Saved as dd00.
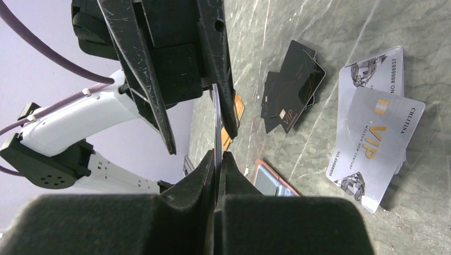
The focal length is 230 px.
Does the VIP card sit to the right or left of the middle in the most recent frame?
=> right
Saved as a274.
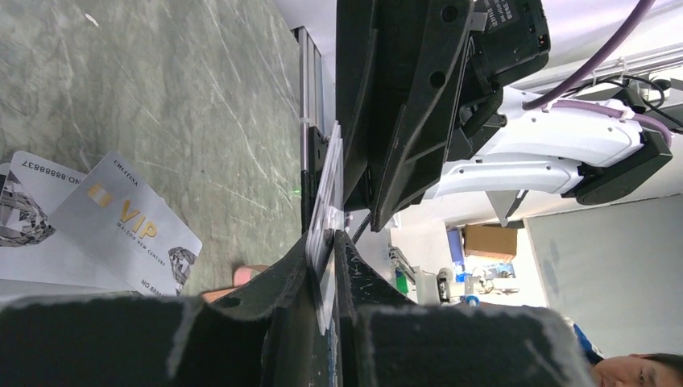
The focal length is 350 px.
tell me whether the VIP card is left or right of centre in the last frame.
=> left
